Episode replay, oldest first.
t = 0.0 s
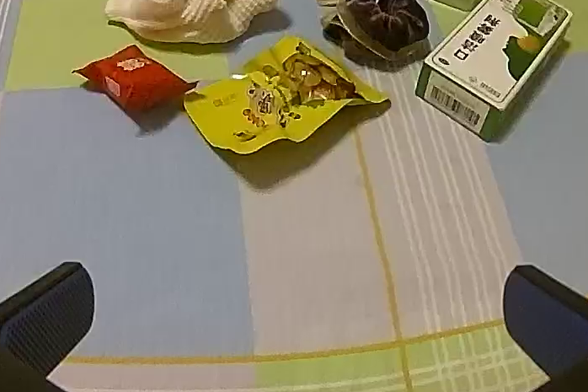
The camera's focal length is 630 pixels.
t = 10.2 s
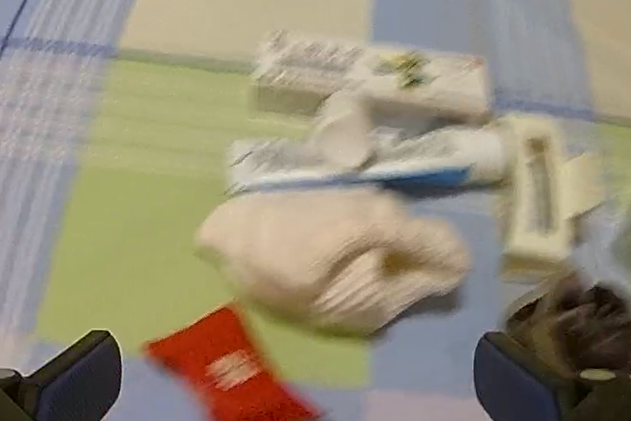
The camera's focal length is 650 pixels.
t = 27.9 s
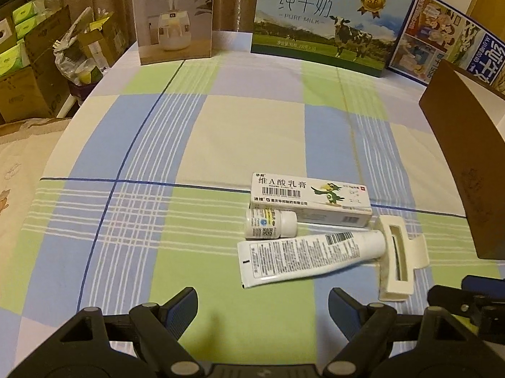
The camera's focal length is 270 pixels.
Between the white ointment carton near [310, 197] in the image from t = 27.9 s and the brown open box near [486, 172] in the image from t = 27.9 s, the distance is 0.262 m.
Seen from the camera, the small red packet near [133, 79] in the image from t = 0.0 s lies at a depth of 0.347 m.
